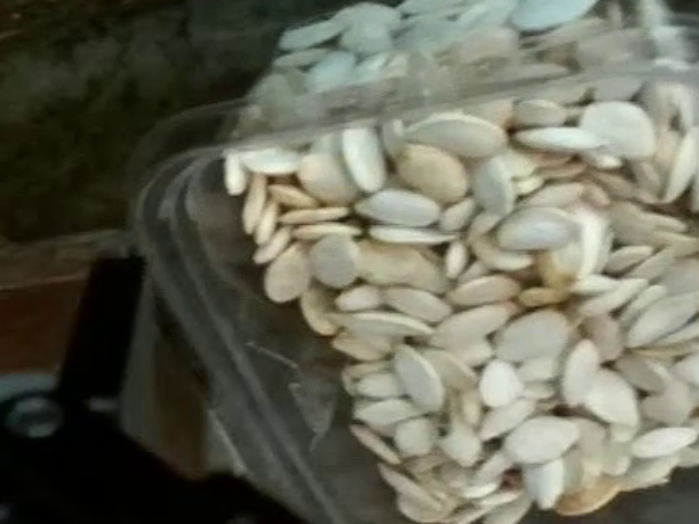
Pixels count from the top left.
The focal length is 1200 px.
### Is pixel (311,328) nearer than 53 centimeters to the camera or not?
Yes.

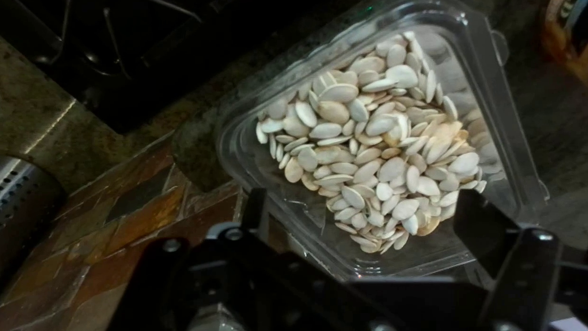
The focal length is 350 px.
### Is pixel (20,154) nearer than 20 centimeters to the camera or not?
No.

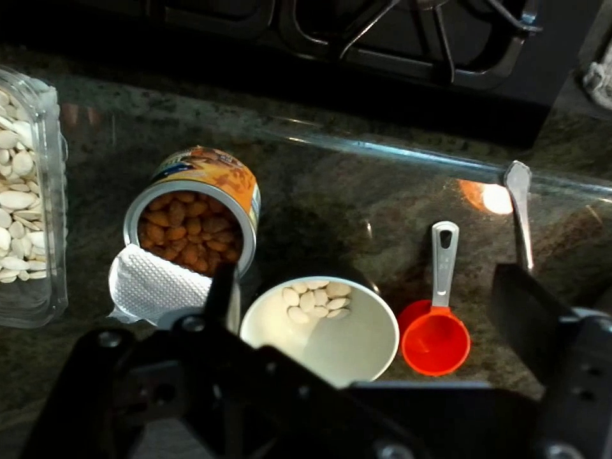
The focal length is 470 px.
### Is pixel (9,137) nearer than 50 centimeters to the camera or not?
Yes.

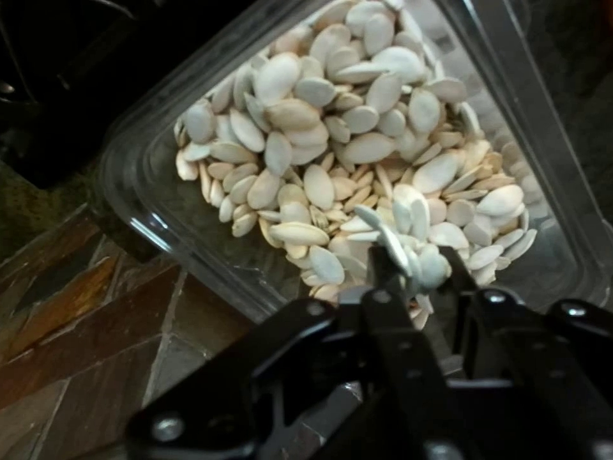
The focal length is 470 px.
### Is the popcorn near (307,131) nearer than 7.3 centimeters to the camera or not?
No.

